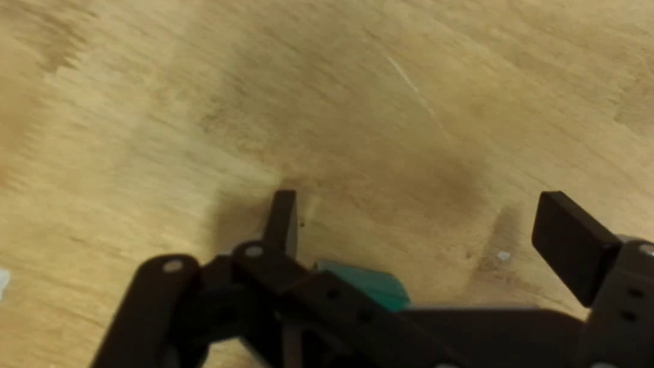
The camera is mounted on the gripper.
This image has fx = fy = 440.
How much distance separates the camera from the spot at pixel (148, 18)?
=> 153 millimeters
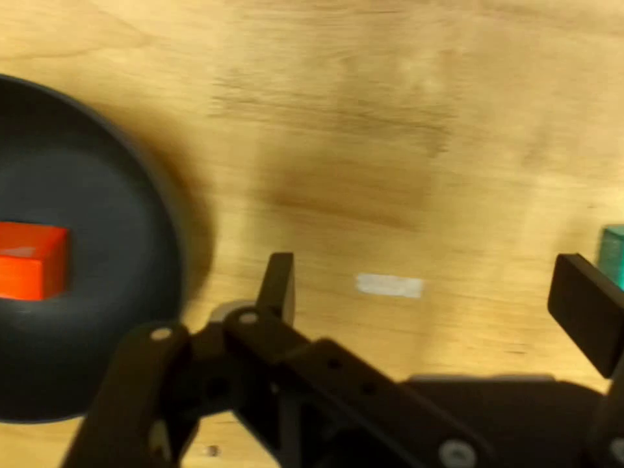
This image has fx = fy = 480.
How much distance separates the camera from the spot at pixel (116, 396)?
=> 89 millimeters
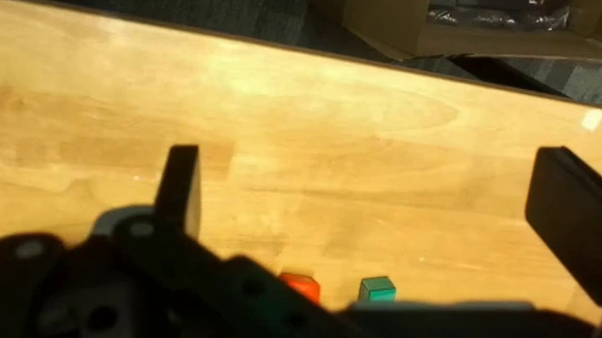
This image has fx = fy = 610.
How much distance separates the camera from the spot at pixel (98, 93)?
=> 539 millimeters
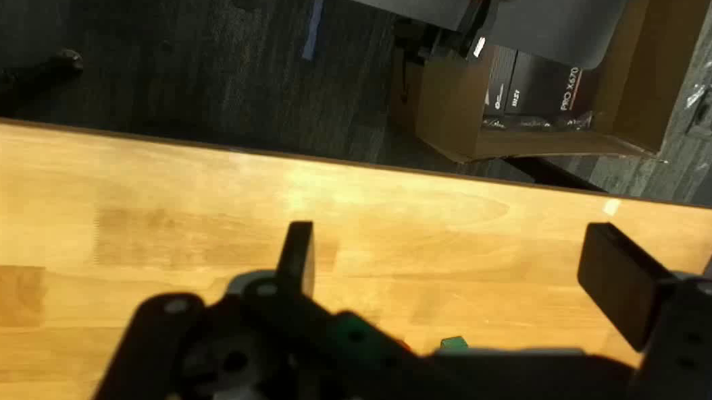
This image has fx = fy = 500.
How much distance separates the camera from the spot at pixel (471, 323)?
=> 751 millimeters
